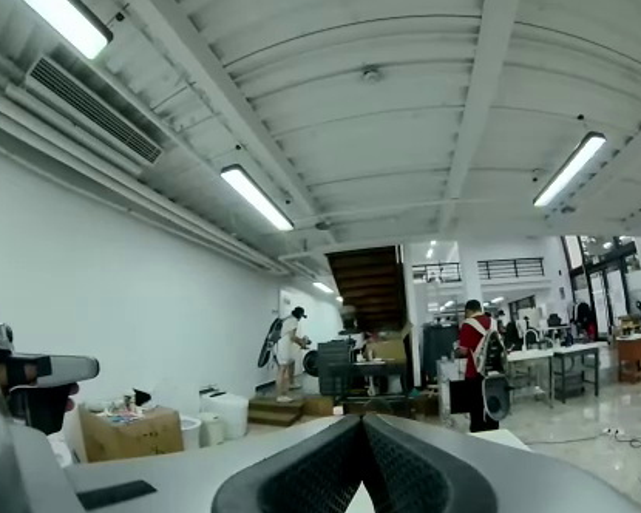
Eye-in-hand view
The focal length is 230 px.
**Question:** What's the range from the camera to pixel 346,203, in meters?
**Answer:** 2.956 meters.

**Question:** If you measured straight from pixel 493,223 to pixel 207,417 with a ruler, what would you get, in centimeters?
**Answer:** 452.1 centimeters.

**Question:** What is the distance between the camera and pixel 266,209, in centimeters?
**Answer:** 242.0 centimeters.

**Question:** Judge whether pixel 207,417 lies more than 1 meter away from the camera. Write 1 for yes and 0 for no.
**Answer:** 1

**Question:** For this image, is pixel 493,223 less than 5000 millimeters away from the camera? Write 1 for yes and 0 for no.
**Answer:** 1

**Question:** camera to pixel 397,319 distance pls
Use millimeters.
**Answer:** 4433 millimeters.

